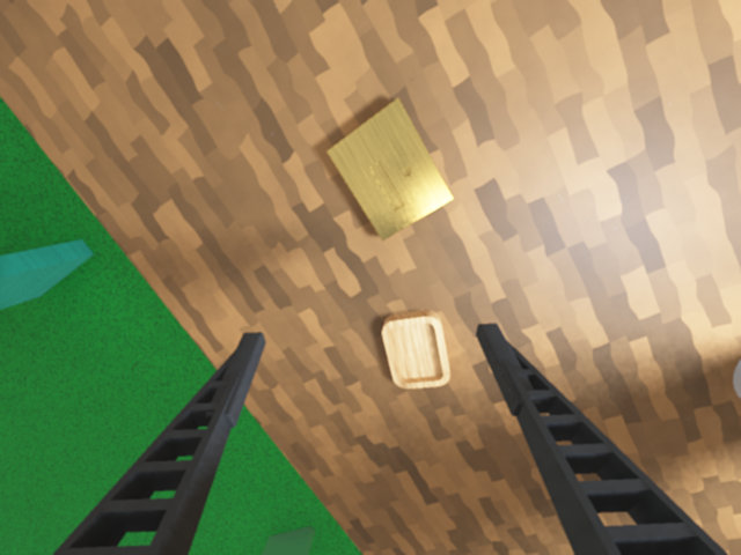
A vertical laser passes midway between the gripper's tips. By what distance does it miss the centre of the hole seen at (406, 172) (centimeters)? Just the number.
7
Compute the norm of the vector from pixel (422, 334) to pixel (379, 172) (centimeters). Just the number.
16
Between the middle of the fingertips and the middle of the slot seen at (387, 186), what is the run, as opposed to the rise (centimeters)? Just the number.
6
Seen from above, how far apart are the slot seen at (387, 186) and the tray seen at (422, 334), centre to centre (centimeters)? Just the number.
16
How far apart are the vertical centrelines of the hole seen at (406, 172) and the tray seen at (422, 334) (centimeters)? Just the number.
17
